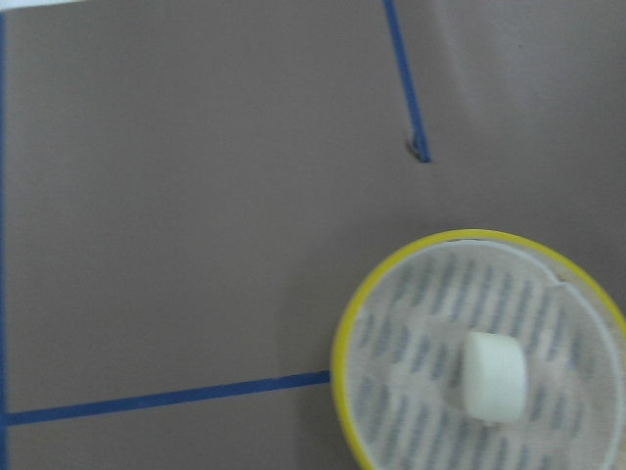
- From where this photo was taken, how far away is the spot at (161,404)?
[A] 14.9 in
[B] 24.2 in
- [A]
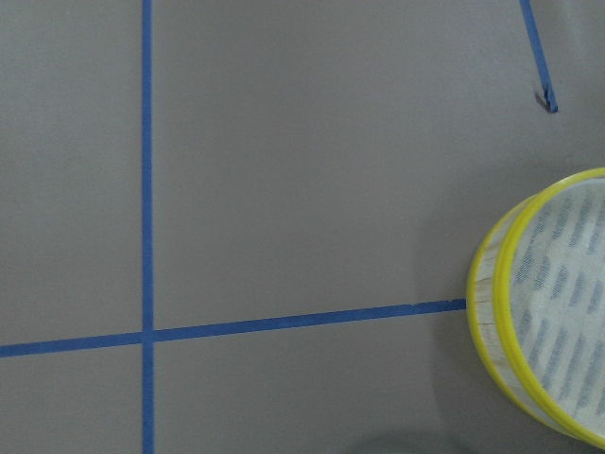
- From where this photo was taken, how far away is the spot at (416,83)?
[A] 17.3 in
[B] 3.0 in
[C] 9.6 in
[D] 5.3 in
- [A]
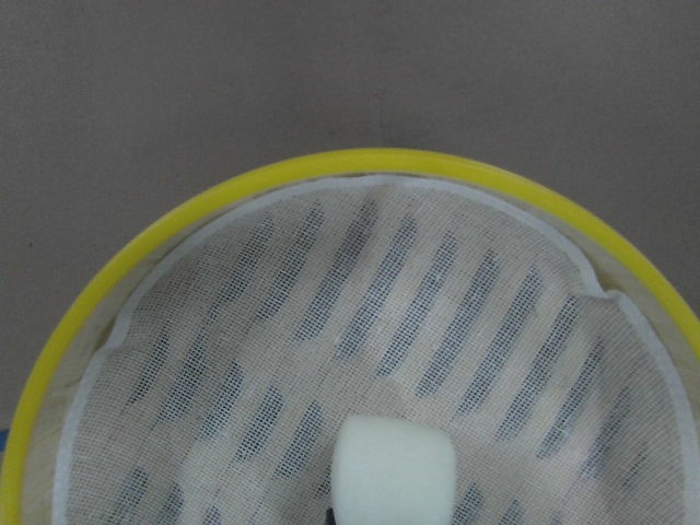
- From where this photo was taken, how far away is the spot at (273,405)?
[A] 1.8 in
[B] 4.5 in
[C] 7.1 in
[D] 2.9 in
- [C]
